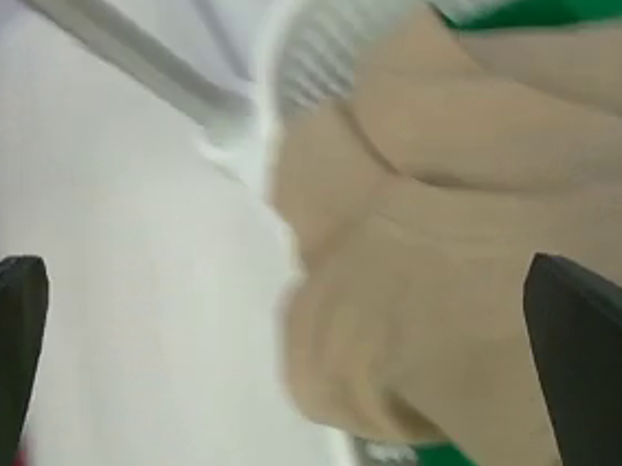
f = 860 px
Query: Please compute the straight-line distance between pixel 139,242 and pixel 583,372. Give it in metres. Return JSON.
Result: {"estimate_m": 0.443}
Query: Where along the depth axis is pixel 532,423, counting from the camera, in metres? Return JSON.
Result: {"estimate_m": 0.286}
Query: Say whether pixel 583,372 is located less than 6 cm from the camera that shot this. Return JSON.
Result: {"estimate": false}
